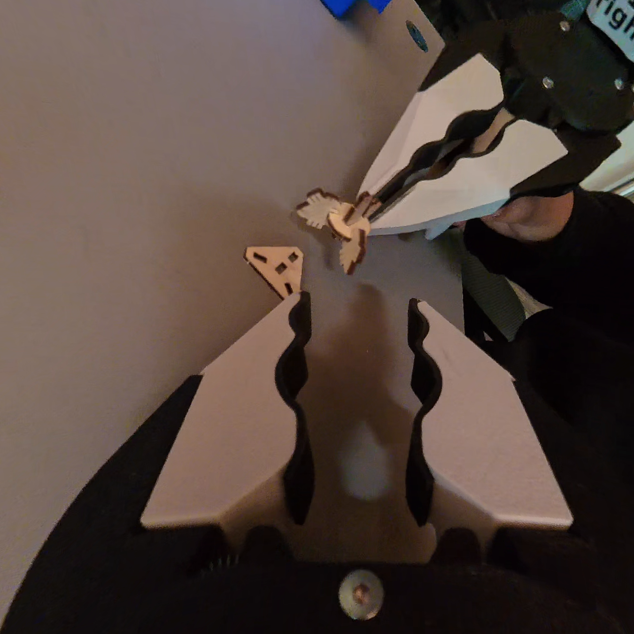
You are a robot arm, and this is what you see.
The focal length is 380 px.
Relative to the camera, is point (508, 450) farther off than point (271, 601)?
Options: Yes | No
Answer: Yes
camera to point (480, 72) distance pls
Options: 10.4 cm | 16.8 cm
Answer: 16.8 cm
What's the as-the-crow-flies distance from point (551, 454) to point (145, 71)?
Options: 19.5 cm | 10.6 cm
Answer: 19.5 cm
